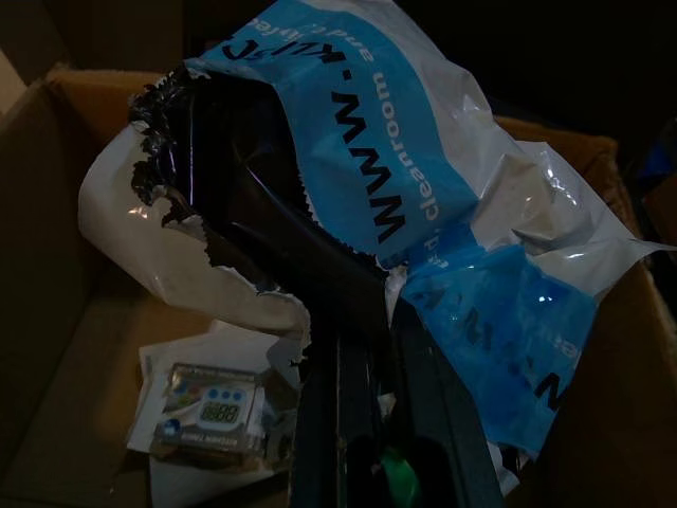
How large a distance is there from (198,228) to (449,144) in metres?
0.08

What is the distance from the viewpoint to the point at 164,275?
85 millimetres

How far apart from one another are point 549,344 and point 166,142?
110 millimetres

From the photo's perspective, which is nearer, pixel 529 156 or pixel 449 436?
pixel 449 436

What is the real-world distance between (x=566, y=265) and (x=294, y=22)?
107 millimetres

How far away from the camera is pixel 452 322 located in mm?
107

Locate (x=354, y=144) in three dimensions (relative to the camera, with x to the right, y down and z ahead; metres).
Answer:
(0.004, -0.026, 0.109)

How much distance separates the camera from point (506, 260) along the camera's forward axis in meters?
0.12

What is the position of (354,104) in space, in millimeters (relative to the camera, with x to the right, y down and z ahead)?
(5, -37, 111)

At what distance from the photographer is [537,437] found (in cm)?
11.2

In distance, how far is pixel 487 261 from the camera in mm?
114

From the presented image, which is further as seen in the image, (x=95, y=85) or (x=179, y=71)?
(x=95, y=85)

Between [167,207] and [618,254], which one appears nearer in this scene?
[167,207]

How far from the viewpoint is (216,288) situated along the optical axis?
0.08 m

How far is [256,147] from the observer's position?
0.10 m

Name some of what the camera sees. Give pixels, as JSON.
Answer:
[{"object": "small printed packet", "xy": [212, 411]}]

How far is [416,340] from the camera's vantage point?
8.2 centimetres
